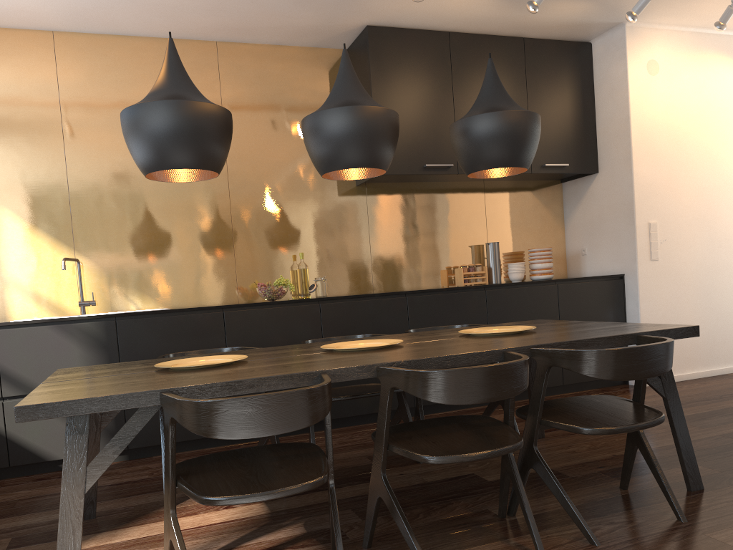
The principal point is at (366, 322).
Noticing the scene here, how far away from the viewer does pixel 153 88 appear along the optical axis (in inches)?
92.1

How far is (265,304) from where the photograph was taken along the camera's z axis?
4049 millimetres

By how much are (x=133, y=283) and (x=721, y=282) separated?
4.62m

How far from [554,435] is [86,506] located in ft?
8.14

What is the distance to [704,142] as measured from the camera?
5.10 metres

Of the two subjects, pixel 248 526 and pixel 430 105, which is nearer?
pixel 248 526

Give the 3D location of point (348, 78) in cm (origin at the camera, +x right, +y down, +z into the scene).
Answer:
(-7, -100, 259)

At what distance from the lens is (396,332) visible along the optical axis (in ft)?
14.3

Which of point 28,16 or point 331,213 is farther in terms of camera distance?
point 331,213

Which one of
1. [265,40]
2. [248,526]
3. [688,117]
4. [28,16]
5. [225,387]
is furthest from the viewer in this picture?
[688,117]

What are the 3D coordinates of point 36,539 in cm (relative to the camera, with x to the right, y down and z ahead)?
(-136, 89, 261)

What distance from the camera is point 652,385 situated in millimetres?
2593

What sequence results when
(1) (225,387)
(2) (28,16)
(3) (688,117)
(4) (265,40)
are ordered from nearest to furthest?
(1) (225,387) < (2) (28,16) < (4) (265,40) < (3) (688,117)

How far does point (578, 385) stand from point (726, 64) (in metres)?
2.90

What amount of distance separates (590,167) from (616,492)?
3299 millimetres

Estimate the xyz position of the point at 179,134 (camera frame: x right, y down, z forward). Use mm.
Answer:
(-663, -666, 2241)

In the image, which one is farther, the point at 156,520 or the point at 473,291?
the point at 473,291

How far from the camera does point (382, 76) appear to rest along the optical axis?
4529 mm

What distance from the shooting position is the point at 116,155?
4.37 metres

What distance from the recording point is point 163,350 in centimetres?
384

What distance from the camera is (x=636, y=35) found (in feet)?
15.9

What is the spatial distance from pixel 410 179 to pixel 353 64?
0.95 m

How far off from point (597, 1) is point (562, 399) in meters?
3.19
